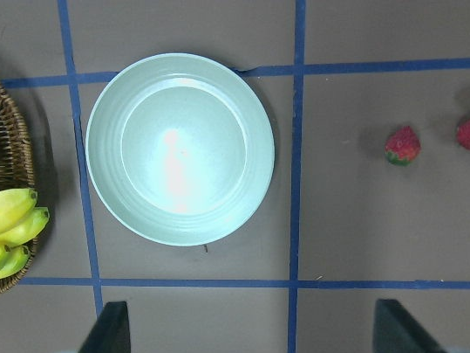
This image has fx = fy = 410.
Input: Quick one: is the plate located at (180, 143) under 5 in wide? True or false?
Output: false
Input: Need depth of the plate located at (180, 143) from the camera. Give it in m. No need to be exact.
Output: 0.44 m
